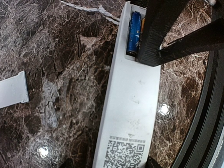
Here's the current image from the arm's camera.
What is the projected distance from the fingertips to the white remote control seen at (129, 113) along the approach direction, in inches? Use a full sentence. Measured along the approach axis, the fingertips are short of the white remote control seen at (129, 113) by 0.4 inches.
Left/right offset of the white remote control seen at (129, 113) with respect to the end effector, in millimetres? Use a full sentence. The side-to-side move that centers the gripper on the white remote control seen at (129, 113) is 12 millimetres right.
